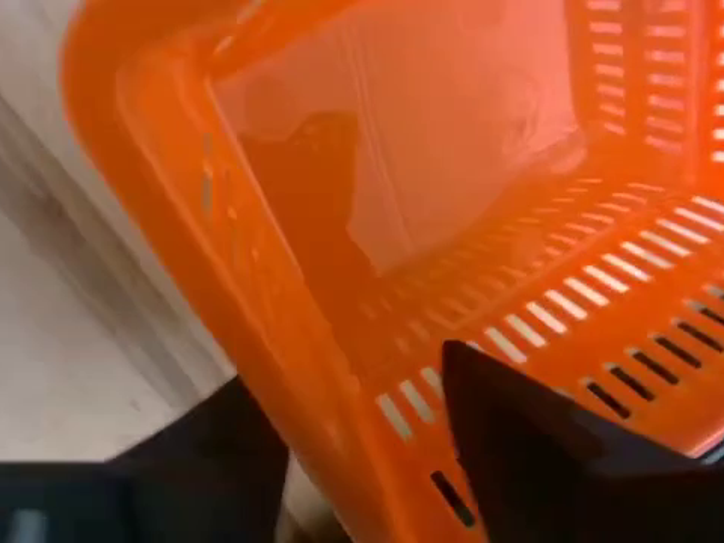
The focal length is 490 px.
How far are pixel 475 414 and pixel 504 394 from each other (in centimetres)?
1.2

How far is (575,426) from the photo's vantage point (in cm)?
7.0

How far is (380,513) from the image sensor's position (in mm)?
78

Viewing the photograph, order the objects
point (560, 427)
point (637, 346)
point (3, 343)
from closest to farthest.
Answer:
1. point (560, 427)
2. point (3, 343)
3. point (637, 346)

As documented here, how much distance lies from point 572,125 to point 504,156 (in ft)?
0.076

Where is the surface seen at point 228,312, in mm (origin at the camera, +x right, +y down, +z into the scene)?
(-15, 5, 56)

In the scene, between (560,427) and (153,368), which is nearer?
(560,427)

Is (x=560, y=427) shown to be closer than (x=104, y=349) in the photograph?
Yes

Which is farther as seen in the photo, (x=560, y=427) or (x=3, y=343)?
(x=3, y=343)

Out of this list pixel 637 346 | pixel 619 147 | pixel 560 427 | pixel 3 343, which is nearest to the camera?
pixel 560 427

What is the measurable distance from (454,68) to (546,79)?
2.9cm

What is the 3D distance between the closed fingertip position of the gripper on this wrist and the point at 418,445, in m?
0.023

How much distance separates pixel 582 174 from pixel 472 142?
43 mm

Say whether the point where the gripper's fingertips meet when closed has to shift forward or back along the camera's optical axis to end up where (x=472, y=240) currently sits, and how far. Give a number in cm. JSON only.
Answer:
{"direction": "forward", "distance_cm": 2.8}

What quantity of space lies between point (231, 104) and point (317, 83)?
0.061 ft

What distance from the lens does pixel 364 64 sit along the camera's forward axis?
0.340ft

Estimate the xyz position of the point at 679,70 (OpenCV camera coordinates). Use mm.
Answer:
(85, -54, 137)

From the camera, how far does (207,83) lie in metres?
0.090

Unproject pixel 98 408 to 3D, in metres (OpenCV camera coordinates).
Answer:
(-0.062, 0.032, 0.111)

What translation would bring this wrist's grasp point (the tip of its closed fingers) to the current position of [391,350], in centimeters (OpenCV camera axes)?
(0.4, 0.1, 1.7)

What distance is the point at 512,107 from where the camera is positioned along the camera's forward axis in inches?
4.99

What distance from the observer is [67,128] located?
8.7 centimetres

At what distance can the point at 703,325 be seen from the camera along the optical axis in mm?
122

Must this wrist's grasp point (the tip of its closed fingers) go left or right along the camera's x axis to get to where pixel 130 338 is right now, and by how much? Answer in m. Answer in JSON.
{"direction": "left", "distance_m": 0.056}

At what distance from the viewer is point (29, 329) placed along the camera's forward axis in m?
0.098

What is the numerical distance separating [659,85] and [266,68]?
0.110m

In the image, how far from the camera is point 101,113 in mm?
45
